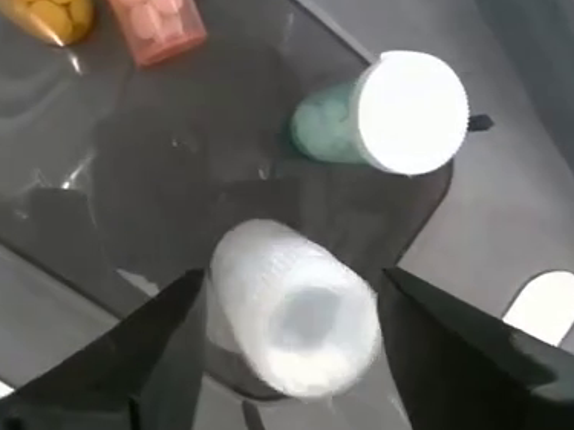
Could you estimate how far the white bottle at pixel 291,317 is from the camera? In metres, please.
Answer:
0.105 metres.
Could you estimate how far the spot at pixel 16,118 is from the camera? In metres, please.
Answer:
0.148 metres.
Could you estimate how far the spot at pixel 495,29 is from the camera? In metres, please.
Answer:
0.180 metres.
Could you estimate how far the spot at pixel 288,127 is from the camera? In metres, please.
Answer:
0.168 metres.
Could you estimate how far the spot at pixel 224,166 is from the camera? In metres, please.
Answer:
0.164 metres.
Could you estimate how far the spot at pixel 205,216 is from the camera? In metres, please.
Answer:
0.165 metres.
